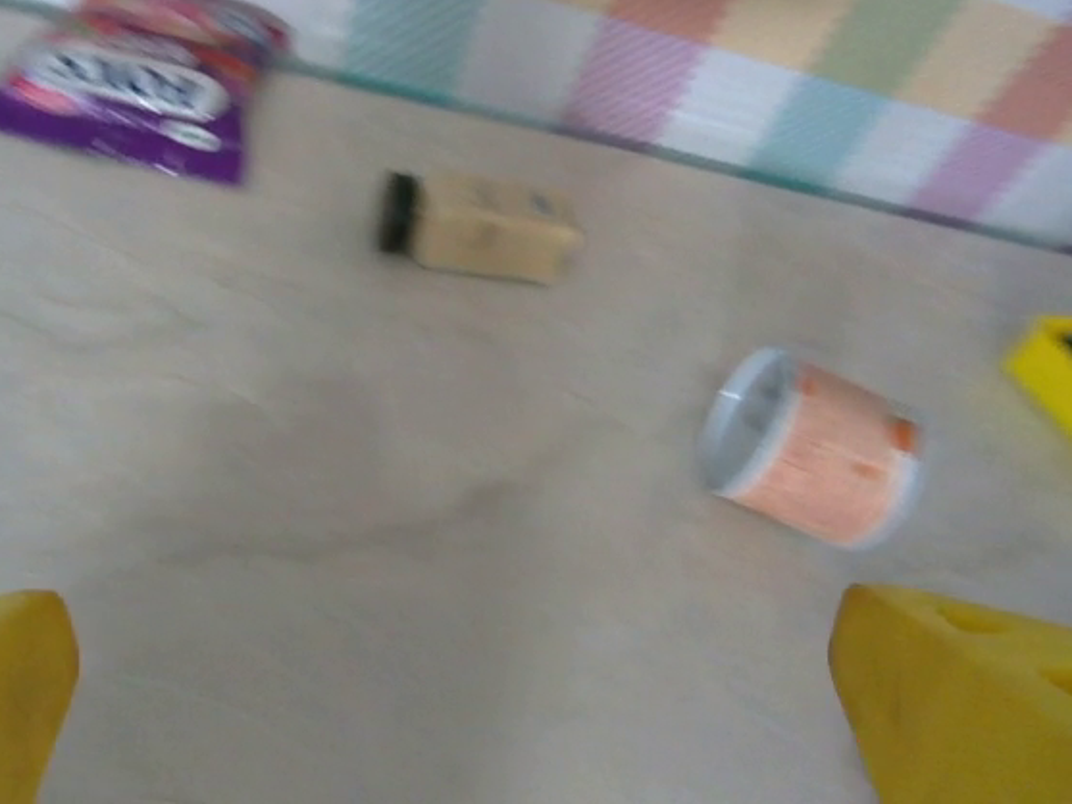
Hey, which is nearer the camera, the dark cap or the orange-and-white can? the orange-and-white can
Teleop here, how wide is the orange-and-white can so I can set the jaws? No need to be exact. approximately 4 inches
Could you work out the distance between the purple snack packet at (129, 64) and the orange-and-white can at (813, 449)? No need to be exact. approximately 16 inches
